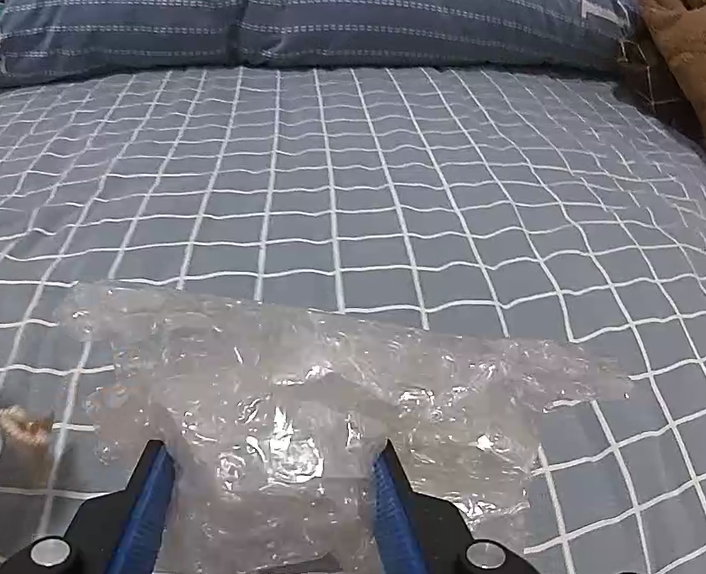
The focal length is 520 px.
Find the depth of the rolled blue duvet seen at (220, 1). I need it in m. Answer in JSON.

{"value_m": 0.574}

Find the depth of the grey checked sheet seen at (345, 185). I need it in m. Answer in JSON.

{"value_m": 0.422}

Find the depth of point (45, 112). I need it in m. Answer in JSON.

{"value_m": 0.548}

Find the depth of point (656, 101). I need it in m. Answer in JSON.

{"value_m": 0.647}

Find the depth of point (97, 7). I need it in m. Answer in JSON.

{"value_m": 0.547}

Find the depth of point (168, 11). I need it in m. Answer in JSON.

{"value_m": 0.570}

